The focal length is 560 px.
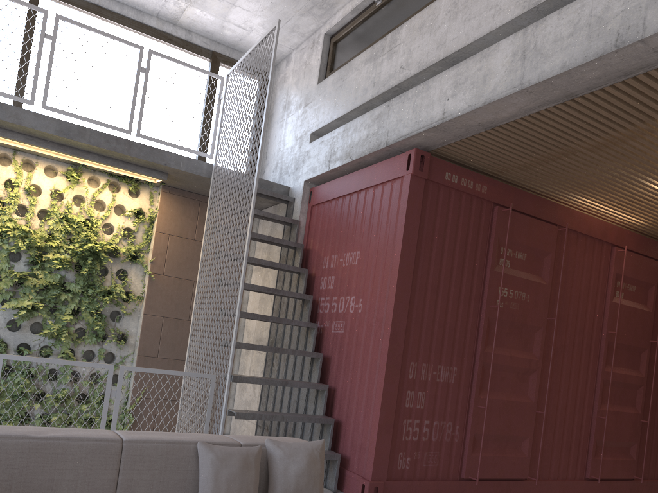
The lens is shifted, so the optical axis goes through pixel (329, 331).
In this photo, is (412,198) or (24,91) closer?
(412,198)

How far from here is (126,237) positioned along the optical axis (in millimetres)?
6986

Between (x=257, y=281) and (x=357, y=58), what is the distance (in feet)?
9.44

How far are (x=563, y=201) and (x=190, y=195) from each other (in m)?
4.34

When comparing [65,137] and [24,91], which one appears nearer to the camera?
[65,137]

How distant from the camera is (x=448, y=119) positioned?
4375 mm

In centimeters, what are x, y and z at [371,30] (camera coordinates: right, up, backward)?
(44, 309, -579)

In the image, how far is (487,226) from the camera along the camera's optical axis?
212 inches

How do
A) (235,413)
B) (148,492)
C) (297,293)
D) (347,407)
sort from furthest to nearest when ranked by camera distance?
(297,293) > (347,407) > (235,413) > (148,492)

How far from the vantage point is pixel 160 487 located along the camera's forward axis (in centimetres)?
284

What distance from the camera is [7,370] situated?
6.39m

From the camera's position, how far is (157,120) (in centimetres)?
695

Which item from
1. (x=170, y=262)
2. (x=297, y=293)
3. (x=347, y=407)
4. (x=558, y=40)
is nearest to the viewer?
(x=558, y=40)

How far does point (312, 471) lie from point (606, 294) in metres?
4.73

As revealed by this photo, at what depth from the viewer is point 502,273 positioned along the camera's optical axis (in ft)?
17.2

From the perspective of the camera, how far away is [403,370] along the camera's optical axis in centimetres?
494

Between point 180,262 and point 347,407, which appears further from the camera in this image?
point 180,262

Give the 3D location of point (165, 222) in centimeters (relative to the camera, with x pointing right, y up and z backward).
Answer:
(-199, 132, -684)

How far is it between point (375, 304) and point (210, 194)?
7.70 feet

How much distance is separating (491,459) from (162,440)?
11.9 feet

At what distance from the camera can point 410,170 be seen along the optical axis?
4.87 m

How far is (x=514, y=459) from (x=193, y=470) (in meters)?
3.76

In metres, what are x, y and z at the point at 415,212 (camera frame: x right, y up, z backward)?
(0.75, 1.03, -4.91)
